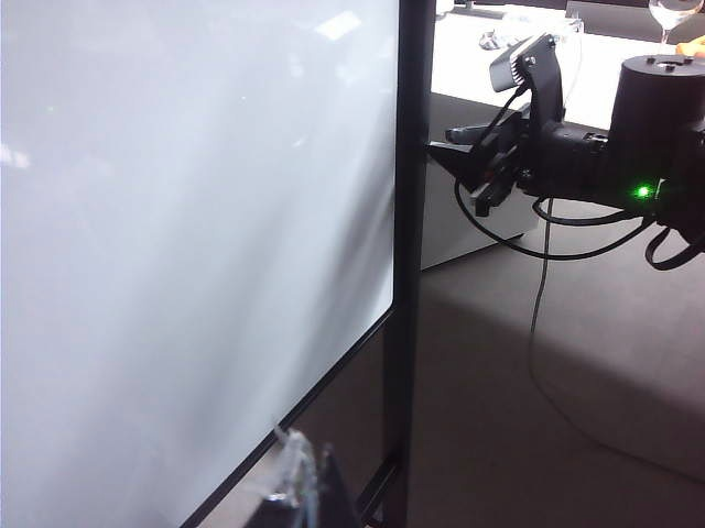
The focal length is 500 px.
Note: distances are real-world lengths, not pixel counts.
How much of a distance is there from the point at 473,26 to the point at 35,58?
52.93 inches

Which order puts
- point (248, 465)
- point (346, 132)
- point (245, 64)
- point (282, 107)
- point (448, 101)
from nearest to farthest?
1. point (245, 64)
2. point (282, 107)
3. point (346, 132)
4. point (248, 465)
5. point (448, 101)

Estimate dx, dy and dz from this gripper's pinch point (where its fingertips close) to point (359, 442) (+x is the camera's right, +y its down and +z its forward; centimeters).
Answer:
(0.4, 39.2, 111.5)

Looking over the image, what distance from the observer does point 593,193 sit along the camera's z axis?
40.8 centimetres

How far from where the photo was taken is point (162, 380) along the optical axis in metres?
0.31

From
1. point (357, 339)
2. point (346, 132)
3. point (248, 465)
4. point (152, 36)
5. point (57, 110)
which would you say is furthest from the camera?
point (357, 339)

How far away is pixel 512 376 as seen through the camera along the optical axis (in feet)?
4.37

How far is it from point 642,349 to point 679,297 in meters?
0.30

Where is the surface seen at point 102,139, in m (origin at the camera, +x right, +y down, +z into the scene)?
(-0.119, -0.058, 0.232)

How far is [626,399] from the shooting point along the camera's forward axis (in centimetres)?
125.7

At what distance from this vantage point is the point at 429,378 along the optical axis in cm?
134.3

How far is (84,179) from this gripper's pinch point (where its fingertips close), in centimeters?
19.6

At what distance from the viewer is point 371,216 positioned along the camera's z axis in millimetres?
467

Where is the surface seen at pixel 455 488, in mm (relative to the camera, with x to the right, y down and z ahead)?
(204, 489, 1096)

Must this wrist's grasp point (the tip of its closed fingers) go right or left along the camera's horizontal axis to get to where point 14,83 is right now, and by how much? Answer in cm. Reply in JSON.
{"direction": "left", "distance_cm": 12.6}

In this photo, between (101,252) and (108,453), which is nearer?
(101,252)

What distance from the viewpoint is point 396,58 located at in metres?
0.41

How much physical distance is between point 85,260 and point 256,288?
13.2 centimetres

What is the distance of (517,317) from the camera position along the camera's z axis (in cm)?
151.4

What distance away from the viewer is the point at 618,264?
5.568 feet

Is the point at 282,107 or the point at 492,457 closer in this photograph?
the point at 282,107

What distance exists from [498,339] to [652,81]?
116.9cm

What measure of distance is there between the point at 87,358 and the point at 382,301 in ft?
1.10

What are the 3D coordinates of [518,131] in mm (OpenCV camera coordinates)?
(136, -117, 437)

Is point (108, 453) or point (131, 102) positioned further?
point (108, 453)

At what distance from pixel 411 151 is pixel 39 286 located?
0.33 meters

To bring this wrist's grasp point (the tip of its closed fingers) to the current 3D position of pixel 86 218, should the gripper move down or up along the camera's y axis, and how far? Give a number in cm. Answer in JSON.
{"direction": "up", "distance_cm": 6.0}
